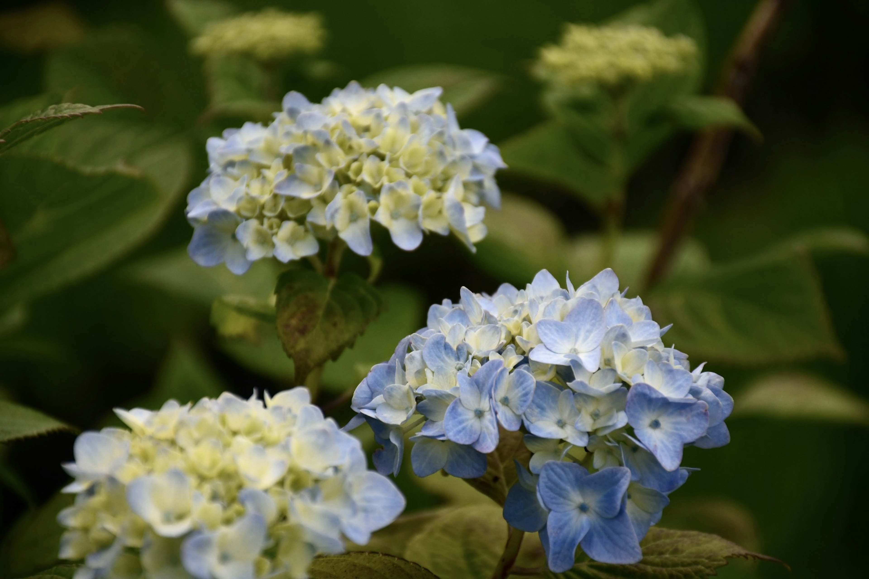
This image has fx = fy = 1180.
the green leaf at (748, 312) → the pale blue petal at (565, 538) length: 0.32 m.
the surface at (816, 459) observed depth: 0.82 m.
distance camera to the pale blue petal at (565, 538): 0.35 m.
